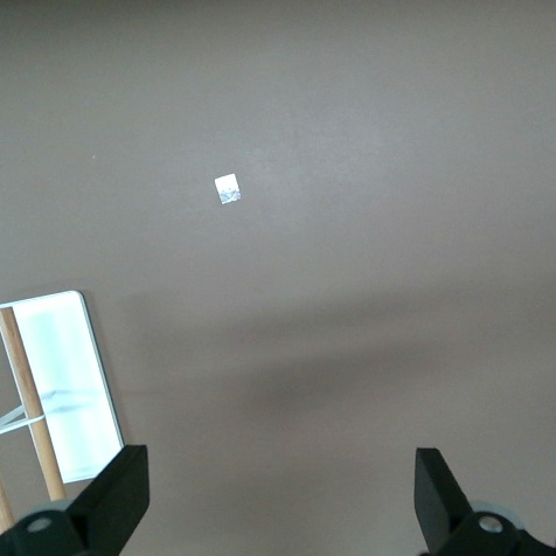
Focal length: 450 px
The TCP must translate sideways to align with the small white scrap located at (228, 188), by 9.0 cm left.
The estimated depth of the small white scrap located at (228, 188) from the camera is 53.9 cm.
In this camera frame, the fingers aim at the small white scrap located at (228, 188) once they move up.
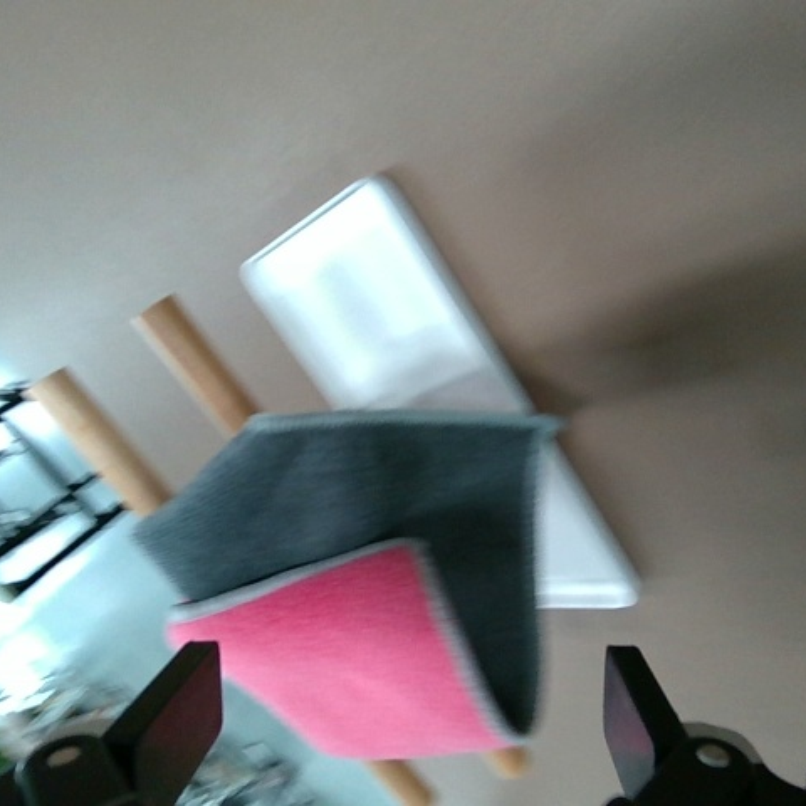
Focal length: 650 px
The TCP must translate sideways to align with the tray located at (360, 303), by 3.4 cm left.
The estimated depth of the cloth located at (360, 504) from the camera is 22.3 cm.
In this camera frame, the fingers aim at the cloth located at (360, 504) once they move up.
